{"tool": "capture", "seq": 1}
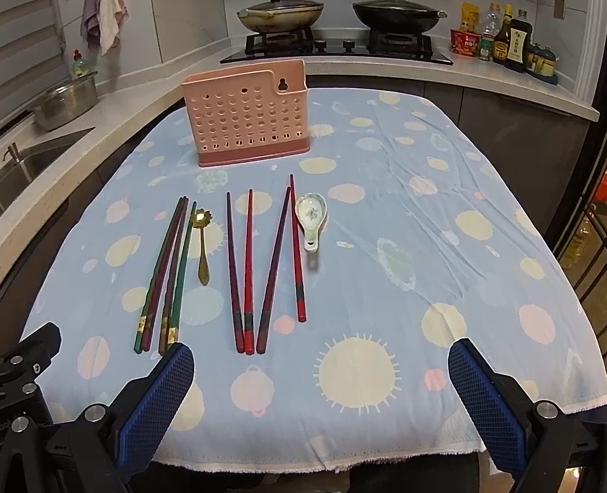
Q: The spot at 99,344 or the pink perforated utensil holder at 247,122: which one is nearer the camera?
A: the spot at 99,344
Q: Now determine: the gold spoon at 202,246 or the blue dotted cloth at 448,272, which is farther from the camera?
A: the gold spoon
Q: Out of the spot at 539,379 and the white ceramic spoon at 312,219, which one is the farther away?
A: the white ceramic spoon at 312,219
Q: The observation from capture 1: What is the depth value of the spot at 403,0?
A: about 80.6 cm
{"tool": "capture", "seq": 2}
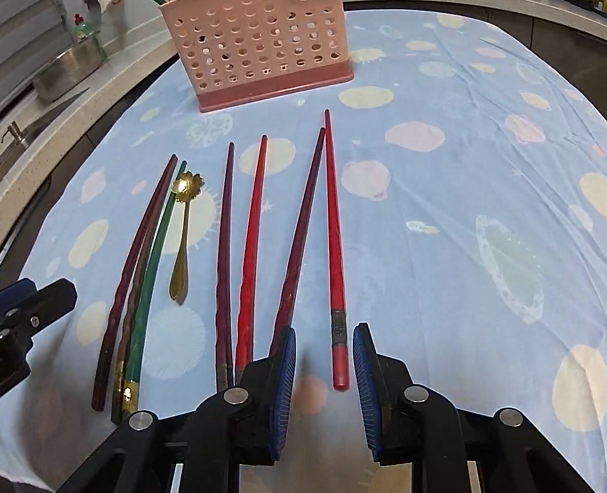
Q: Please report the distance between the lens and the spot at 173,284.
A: about 19.1 cm
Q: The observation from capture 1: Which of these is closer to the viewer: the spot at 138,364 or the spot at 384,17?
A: the spot at 138,364
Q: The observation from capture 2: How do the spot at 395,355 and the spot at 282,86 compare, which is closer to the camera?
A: the spot at 395,355
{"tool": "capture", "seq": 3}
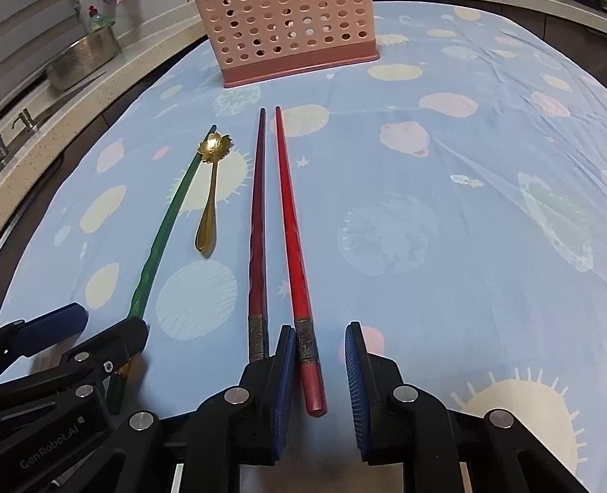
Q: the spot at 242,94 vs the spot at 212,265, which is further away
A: the spot at 242,94
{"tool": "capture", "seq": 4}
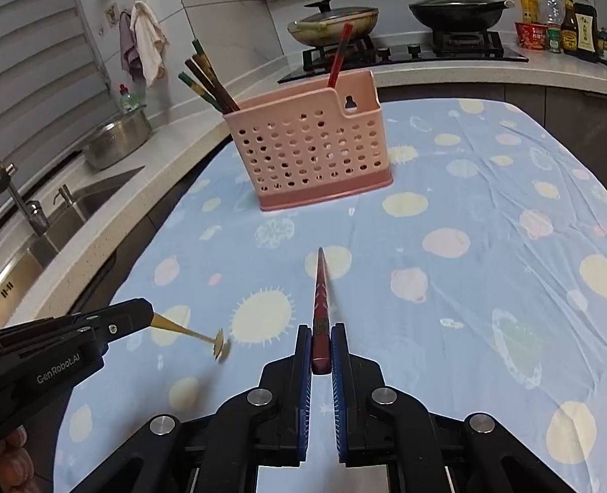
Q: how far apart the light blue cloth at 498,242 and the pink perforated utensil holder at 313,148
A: about 23.9 cm
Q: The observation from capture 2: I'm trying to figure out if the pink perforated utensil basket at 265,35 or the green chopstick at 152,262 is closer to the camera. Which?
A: the green chopstick
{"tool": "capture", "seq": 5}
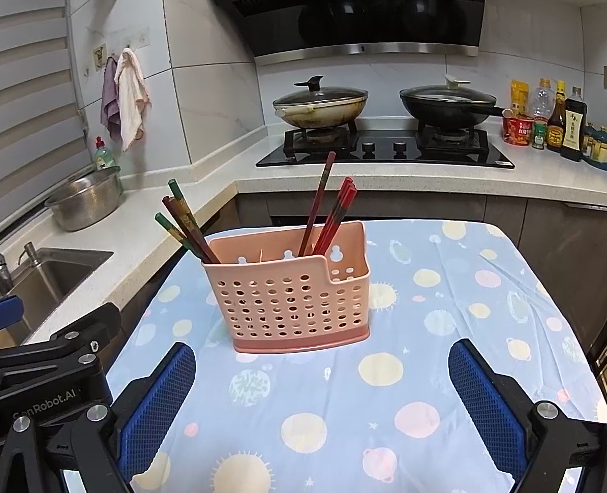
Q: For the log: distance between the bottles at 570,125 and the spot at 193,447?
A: about 130.2 cm
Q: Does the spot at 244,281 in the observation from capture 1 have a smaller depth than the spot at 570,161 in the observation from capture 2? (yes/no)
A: no
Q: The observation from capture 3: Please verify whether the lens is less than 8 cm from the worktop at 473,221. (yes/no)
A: no
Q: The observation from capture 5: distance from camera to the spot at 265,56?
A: about 113.5 cm
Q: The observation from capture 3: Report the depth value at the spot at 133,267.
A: about 18.1 cm
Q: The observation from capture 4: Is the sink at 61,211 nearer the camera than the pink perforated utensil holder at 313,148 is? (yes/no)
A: no
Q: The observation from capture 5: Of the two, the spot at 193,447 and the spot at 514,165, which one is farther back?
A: the spot at 514,165
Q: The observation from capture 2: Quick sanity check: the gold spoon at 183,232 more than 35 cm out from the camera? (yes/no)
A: no
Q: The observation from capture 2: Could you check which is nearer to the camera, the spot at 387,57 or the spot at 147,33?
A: the spot at 387,57
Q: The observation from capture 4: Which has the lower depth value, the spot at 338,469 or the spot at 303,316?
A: the spot at 338,469
